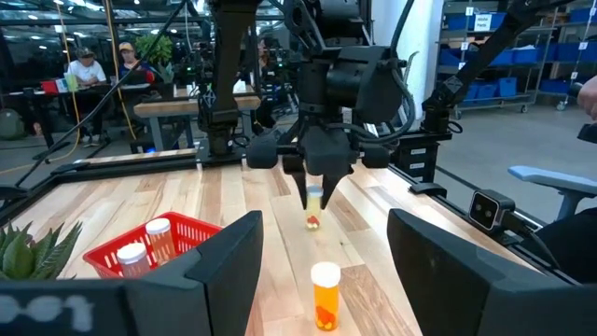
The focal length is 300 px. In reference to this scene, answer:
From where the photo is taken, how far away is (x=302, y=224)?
480 mm

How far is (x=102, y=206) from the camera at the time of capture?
1.871 ft

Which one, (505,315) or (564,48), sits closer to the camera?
(505,315)

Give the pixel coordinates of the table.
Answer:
(196, 108)

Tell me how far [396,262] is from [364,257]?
0.311m

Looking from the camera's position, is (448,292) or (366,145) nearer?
(448,292)

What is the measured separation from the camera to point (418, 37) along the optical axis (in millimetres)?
3455

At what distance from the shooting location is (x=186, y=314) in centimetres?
5.3

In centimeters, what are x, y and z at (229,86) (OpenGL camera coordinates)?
(-15.1, 18.0, -63.6)

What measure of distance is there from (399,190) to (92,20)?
183.32 inches

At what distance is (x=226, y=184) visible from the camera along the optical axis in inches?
25.68

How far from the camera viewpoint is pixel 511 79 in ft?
14.289

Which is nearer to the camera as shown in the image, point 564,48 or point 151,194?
point 151,194

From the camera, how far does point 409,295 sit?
8.8cm

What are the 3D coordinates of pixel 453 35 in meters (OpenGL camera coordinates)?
(2.093, 1.854, -4.092)

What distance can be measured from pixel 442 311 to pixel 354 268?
0.316m

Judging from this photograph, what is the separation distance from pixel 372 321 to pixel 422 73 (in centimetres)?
375.8

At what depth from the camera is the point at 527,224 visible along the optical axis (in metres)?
0.399
